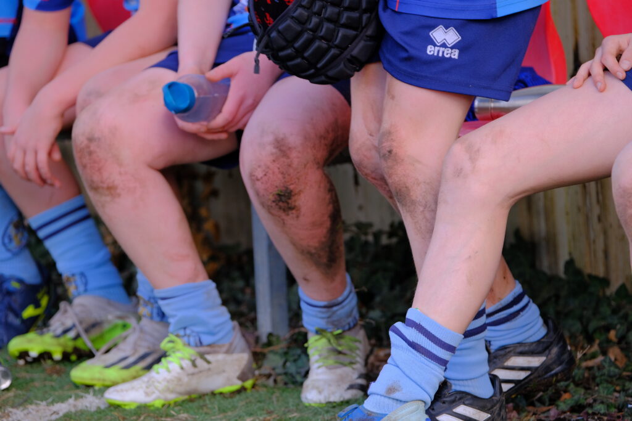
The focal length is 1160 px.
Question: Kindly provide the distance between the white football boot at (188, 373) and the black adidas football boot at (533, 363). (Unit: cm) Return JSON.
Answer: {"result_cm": 57}

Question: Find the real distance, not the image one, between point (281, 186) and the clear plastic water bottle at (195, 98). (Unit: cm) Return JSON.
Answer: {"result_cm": 20}

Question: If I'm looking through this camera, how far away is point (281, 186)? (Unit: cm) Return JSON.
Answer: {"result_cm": 185}

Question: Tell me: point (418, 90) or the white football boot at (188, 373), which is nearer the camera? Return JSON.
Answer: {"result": "point (418, 90)"}

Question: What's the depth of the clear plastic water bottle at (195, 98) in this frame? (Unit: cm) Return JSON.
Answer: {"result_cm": 186}

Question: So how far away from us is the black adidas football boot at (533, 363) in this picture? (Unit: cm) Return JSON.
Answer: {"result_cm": 178}

